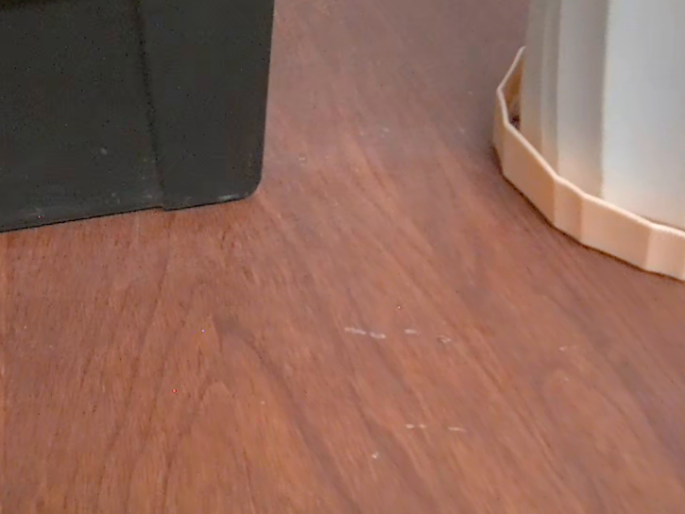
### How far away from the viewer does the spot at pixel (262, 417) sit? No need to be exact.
Roughly 20 cm

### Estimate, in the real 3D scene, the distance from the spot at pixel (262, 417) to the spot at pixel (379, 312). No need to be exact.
Roughly 6 cm

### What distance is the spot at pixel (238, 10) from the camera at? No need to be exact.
Roughly 19 cm

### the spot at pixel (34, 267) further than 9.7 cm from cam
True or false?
True

